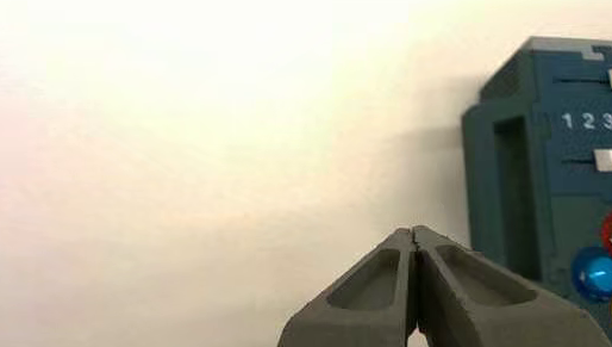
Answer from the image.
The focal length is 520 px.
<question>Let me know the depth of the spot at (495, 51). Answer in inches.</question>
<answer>16.7 inches.</answer>
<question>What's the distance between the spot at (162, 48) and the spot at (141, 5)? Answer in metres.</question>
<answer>Somewhere around 0.041 metres.</answer>
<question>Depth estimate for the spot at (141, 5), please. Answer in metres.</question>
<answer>The depth is 0.422 metres.</answer>
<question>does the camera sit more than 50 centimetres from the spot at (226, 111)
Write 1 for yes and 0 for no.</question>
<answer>0</answer>
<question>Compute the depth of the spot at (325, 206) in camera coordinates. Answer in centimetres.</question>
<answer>Depth: 39.2 centimetres.</answer>
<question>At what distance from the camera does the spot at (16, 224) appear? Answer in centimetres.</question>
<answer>It's roughly 38.3 centimetres from the lens.</answer>
